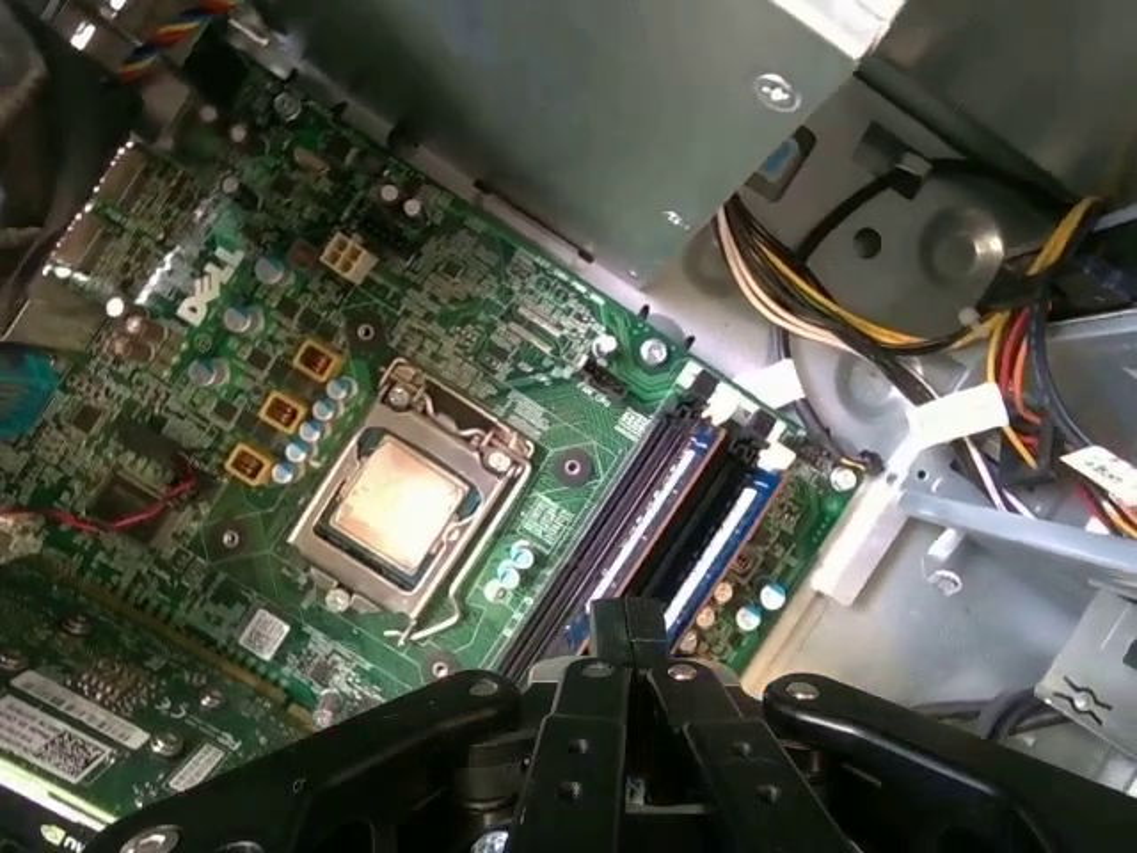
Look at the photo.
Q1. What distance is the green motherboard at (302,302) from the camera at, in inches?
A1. Looks like 8.3 inches.

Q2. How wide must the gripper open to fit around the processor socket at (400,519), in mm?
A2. 49 millimetres

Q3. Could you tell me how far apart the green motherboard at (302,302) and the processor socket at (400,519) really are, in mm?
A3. Best guess: 71 millimetres.

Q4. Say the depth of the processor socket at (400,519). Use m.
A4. I'd say 0.210 metres.

